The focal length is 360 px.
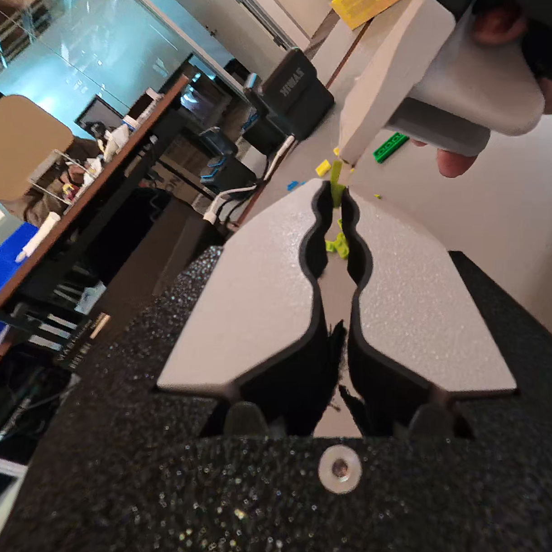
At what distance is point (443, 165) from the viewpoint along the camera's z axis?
0.478 ft

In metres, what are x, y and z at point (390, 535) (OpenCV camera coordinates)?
(0.014, 0.030, 0.048)

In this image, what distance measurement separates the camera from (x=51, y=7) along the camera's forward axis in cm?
325.3

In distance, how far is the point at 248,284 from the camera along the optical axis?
0.287ft

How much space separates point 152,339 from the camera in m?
0.08

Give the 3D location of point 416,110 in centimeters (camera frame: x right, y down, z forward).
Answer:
(5.9, -7.0, 13.6)

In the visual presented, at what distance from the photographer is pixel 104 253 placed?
69.22 inches

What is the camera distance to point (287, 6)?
13.276 ft

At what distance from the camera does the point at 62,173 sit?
1619 millimetres

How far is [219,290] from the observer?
8.7cm

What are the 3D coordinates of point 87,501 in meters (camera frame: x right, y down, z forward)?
(-0.024, 0.029, 0.060)

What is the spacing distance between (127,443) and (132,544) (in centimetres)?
1.5

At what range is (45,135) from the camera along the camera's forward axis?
56.37 inches
